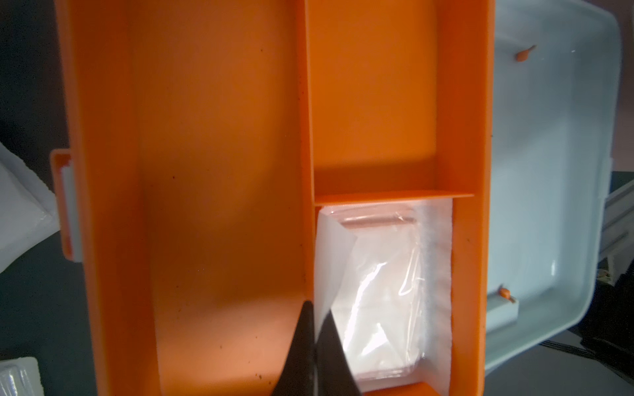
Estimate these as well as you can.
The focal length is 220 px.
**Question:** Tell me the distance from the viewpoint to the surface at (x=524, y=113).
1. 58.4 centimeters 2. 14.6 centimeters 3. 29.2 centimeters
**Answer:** 2

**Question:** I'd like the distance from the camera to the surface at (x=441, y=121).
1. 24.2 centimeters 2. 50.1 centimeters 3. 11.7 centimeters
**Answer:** 3

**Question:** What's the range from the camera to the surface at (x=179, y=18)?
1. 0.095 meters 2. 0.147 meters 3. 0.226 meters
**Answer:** 1

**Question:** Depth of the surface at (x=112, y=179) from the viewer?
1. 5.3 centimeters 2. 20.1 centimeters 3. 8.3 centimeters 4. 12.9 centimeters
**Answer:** 3

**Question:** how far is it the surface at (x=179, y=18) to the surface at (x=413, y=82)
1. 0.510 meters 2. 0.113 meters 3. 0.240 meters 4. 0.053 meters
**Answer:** 2

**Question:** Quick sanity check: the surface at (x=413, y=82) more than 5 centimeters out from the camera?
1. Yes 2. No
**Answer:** 1

